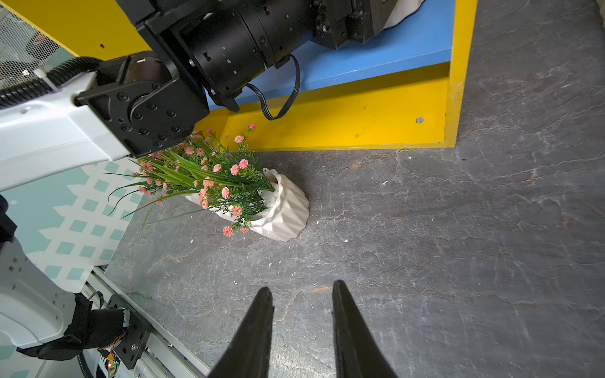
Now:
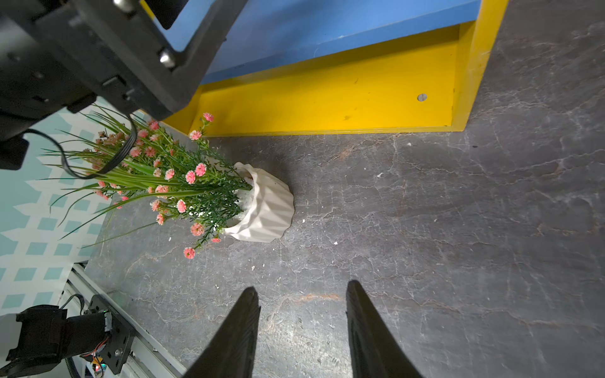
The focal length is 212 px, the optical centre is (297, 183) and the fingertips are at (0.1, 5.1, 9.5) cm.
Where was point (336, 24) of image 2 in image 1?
[351, 62]
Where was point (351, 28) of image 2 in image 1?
[362, 64]
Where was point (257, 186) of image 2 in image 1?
[281, 186]
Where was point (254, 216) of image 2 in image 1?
[277, 212]
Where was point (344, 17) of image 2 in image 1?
[357, 57]
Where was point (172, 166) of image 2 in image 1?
[217, 163]
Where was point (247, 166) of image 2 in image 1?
[272, 171]
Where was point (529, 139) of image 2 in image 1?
[508, 153]
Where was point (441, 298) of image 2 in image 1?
[439, 285]
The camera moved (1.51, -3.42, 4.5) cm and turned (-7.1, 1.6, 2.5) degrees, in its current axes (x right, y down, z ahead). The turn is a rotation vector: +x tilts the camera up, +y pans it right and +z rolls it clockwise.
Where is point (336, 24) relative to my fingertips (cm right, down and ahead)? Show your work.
In image 1: (351, 62)
Lens distortion: small
Without the rotation = (351, 62) rotated by (7.1, -1.6, -2.5) degrees = (343, 23)
Shift in x = 343 − 336 = 7 px, too small to triangulate
Estimated depth ≈ 16.6 cm
Right of the camera ≈ 3.0 cm
Down from the camera ≈ -11.6 cm
From the fingertips = (right, down, depth) − fingertips = (3.0, -11.6, 16.6) − (0.1, 5.1, 9.5) = (2.9, -16.7, 7.1) cm
Would closing now pinch that exact spot? no
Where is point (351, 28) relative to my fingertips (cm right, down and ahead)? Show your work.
In image 1: (362, 64)
Lens distortion: small
Without the rotation = (362, 64) rotated by (7.1, -1.6, -2.5) degrees = (354, 25)
Shift in x = 354 − 351 = 3 px, too small to triangulate
Estimated depth ≈ 15.7 cm
Right of the camera ≈ 4.0 cm
Down from the camera ≈ -10.7 cm
From the fingertips = (right, down, depth) − fingertips = (4.0, -10.7, 15.7) − (0.1, 5.1, 9.5) = (3.9, -15.8, 6.2) cm
Would closing now pinch that exact spot? no
